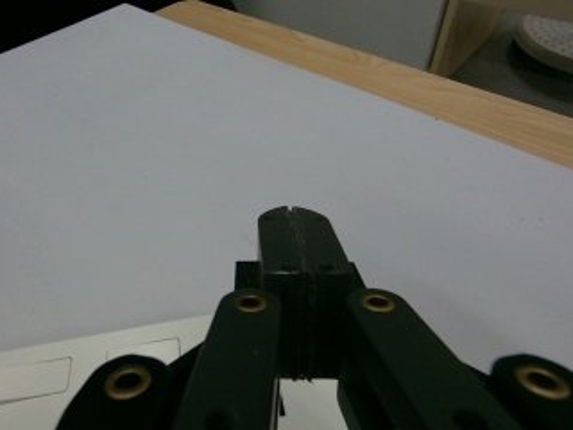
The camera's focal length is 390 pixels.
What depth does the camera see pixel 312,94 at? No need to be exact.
About 323 mm

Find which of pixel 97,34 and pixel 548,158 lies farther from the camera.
Pixel 97,34

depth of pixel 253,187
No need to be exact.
About 251 mm

